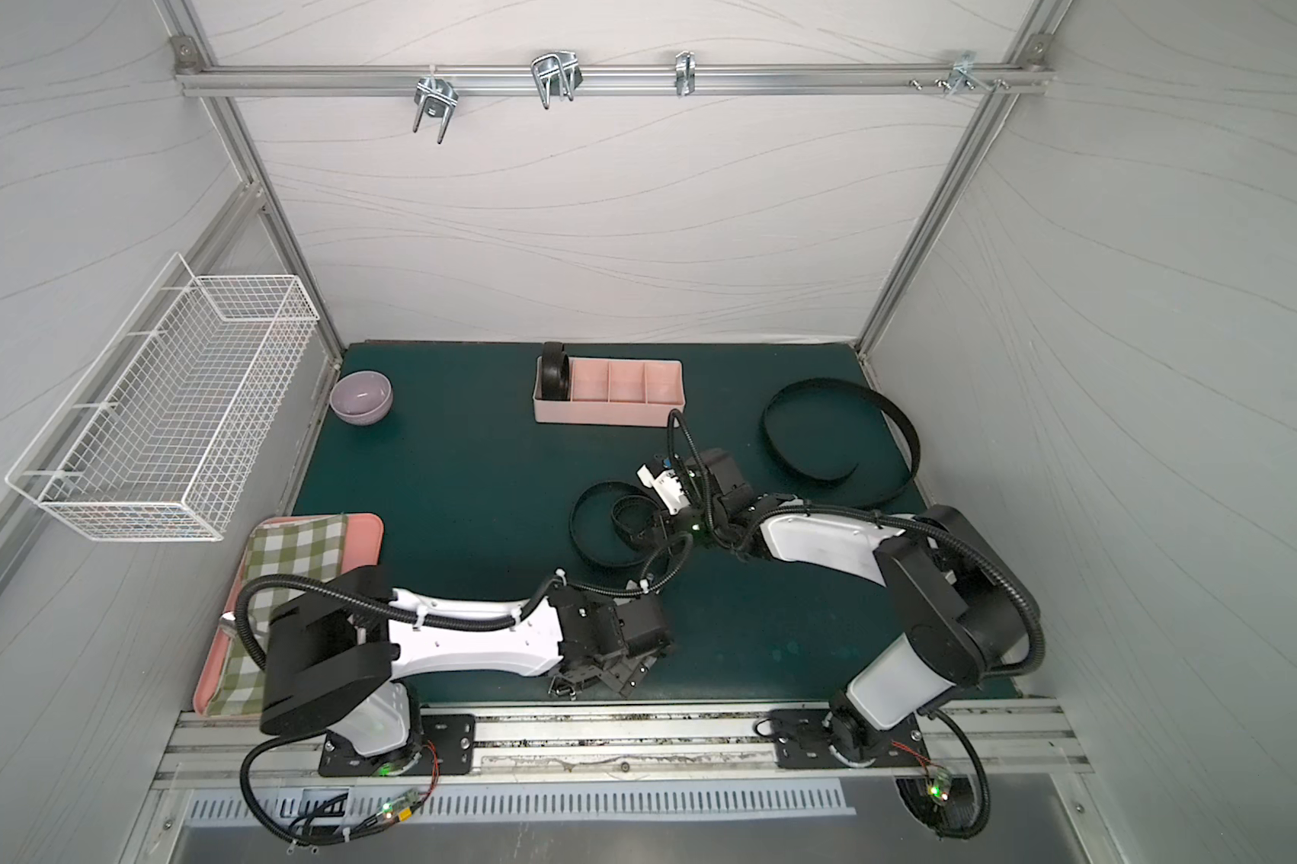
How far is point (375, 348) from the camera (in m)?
1.255
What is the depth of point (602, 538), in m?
0.971
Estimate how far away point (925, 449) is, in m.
1.039
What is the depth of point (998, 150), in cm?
90.4
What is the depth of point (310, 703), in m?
0.415
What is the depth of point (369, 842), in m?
0.677
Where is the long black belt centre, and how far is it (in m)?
(555, 371), 1.029 m
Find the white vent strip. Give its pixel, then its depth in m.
(228, 808), 0.704 m
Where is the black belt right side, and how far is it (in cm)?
(907, 430), 107.8 cm
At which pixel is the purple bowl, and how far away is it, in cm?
(360, 398), 109.9 cm
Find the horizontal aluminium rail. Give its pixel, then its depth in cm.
(188, 78), 77.8 cm
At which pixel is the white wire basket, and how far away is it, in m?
(168, 427), 0.701 m
